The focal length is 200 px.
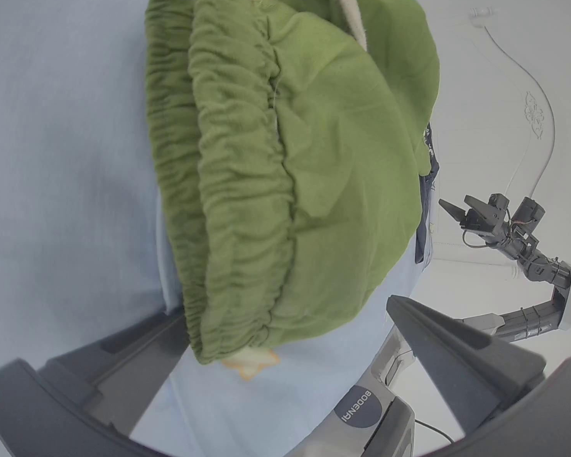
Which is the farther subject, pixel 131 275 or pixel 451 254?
pixel 451 254

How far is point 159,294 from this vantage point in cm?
6.8

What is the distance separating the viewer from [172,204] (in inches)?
2.46

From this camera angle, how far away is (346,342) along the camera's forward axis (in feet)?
0.67

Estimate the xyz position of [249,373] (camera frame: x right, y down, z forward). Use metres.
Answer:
(-0.023, 0.088, 0.108)

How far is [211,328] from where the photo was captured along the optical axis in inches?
2.61

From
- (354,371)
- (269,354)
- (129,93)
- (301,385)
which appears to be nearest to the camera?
(129,93)

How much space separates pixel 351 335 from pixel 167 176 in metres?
0.24

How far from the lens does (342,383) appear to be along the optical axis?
213mm

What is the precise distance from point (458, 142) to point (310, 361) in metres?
1.04

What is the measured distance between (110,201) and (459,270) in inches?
40.23

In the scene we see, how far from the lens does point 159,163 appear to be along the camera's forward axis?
0.194 feet

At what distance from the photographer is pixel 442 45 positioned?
608mm

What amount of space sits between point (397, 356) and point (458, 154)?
2.824 ft

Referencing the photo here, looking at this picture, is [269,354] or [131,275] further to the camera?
[269,354]

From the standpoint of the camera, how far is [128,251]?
5.8 centimetres

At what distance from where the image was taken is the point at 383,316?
0.30 m

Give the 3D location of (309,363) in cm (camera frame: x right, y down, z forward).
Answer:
(1.9, 11.6, 15.4)

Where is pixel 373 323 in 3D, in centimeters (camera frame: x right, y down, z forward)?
(12.8, 14.3, 26.8)

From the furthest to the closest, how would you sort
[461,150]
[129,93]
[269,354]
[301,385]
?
[461,150], [301,385], [269,354], [129,93]

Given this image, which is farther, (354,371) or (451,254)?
(451,254)

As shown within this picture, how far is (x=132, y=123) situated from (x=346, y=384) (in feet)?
1.07

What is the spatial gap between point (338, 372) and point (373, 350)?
132 mm
